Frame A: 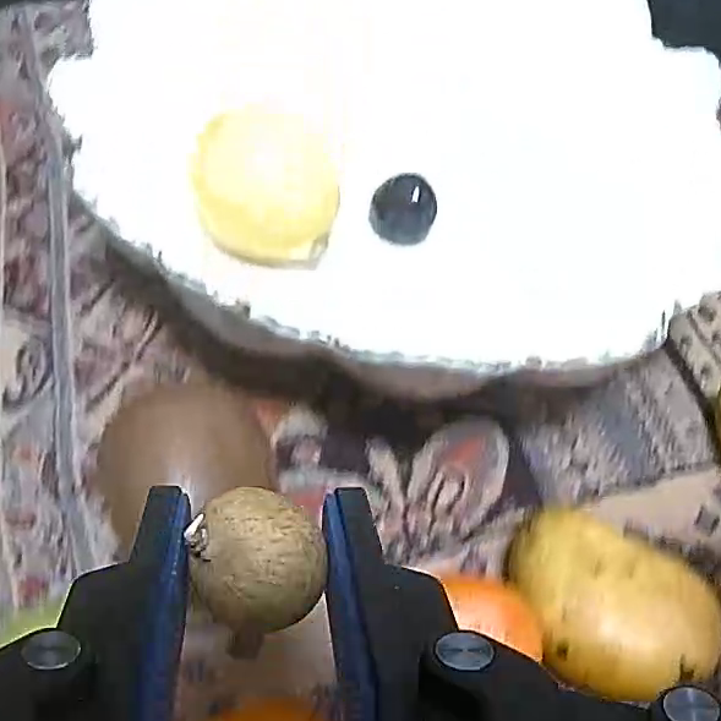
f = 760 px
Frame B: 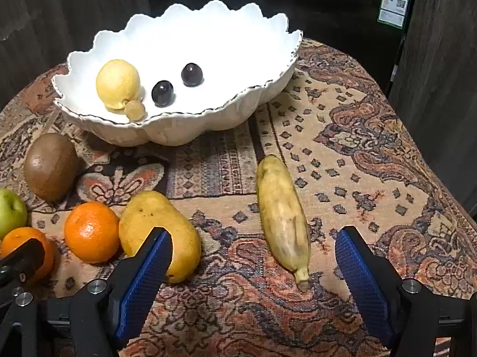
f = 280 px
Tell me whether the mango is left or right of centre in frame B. left
